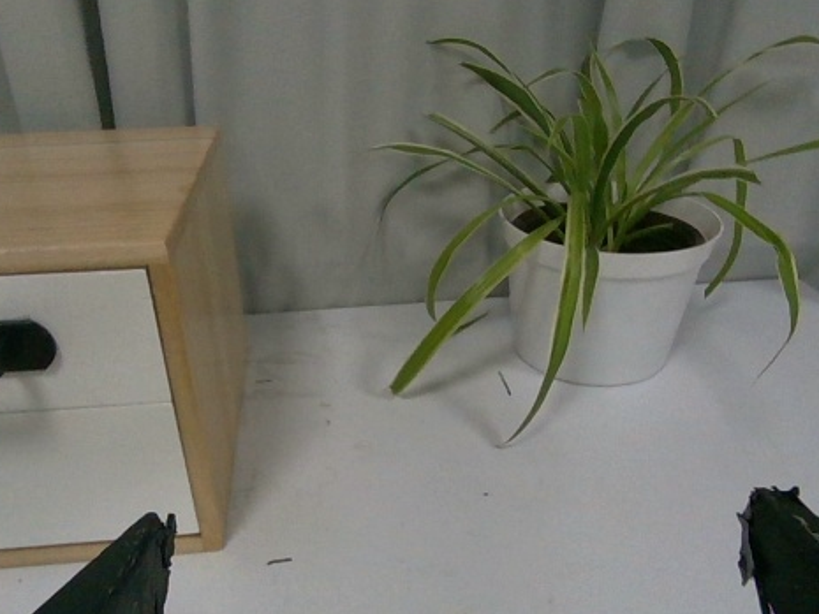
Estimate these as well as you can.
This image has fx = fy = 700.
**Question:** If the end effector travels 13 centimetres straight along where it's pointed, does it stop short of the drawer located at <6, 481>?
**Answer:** Yep

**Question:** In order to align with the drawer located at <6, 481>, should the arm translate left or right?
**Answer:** To reach the drawer located at <6, 481>, the hand has to go left.

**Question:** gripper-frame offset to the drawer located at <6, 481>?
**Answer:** In the end effector's own frame, reaching the drawer located at <6, 481> takes a move of 21.9 centimetres left, 19.5 centimetres down and 23.8 centimetres forward.

